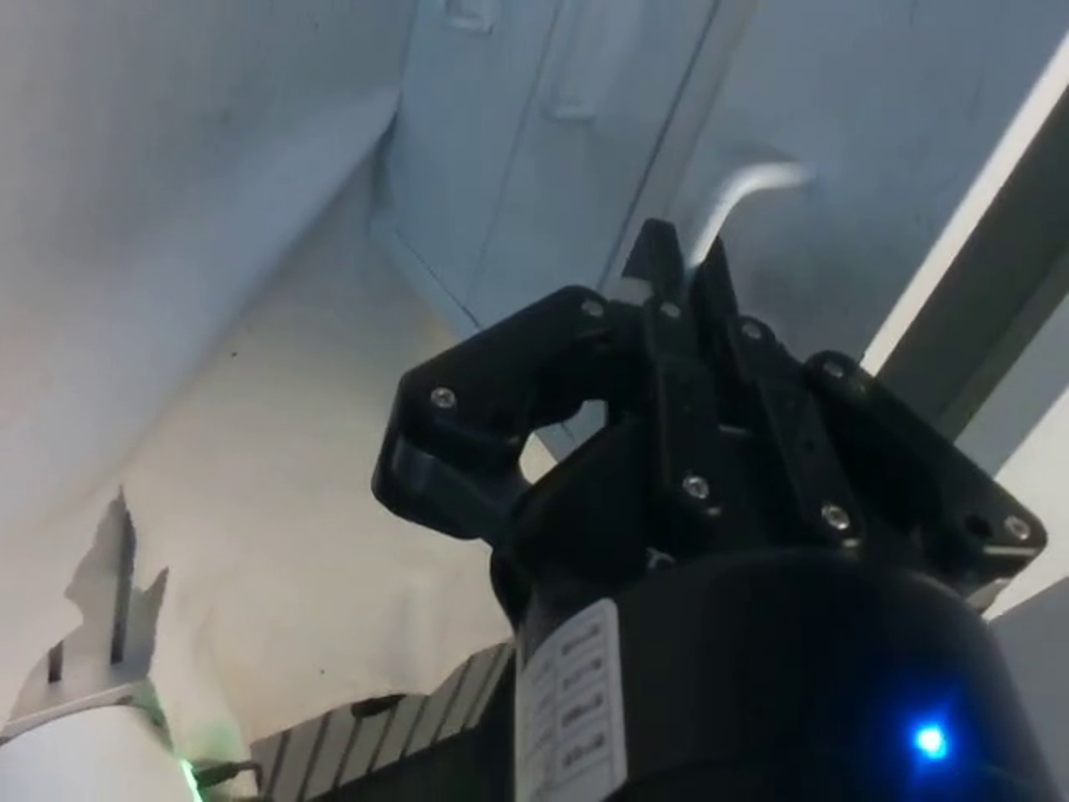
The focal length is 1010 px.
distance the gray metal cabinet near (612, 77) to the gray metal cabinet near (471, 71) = 9.5 centimetres
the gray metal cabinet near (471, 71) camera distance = 45.8 centimetres
